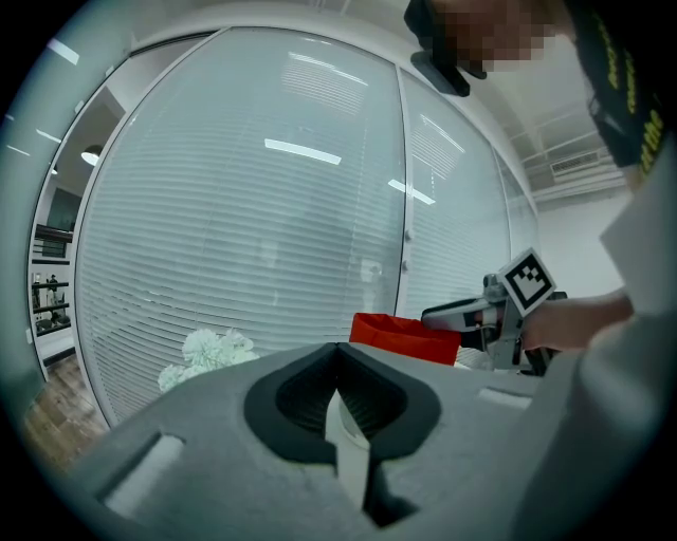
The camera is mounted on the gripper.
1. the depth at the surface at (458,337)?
Looks like 19.4 centimeters.
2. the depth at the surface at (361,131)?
Looks like 44.0 centimeters.
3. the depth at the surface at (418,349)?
Looks like 18.3 centimeters.
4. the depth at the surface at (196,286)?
Looks like 29.5 centimeters.
